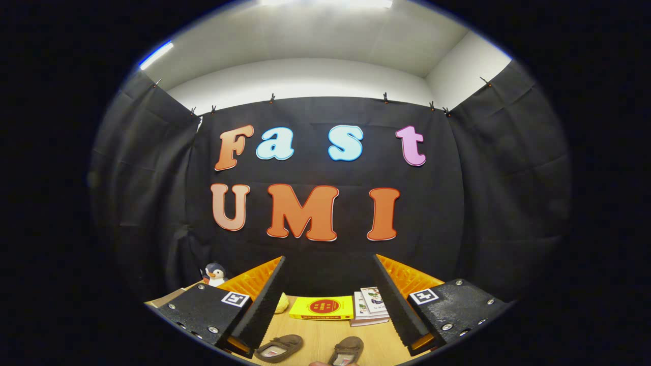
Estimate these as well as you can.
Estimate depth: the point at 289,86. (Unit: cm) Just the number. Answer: 126.6
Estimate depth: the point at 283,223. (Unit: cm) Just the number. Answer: 82.9
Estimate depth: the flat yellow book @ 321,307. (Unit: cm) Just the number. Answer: 53.6
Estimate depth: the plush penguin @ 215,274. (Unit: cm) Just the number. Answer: 54.4
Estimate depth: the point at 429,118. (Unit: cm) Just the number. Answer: 93.8
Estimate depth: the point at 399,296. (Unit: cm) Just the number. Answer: 7.2
